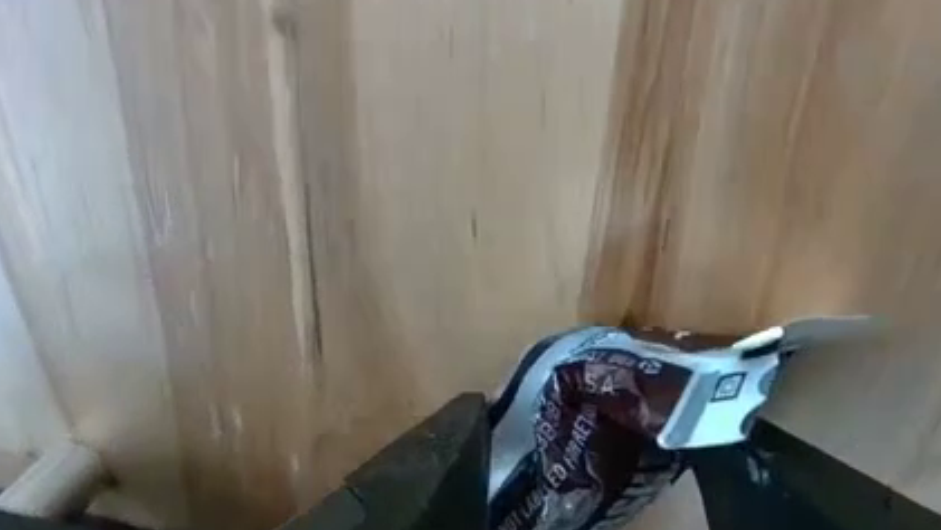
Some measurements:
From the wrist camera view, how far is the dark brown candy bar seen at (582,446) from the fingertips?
1.7 cm
